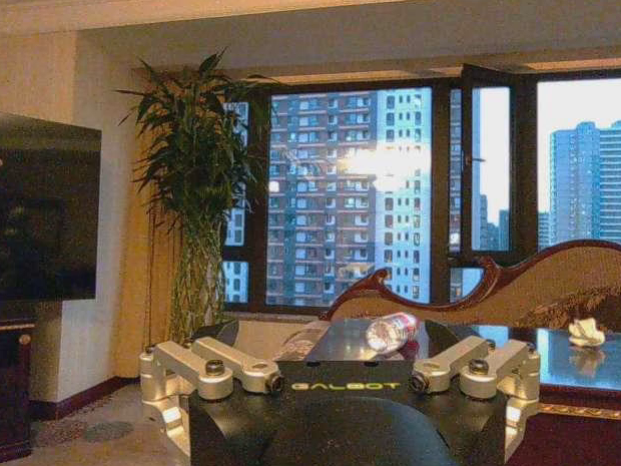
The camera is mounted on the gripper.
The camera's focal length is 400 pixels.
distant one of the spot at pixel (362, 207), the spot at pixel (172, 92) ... The spot at pixel (362, 207).
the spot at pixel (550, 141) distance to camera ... 2.46 m.
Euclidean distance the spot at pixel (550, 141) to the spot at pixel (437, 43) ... 1.02 m.
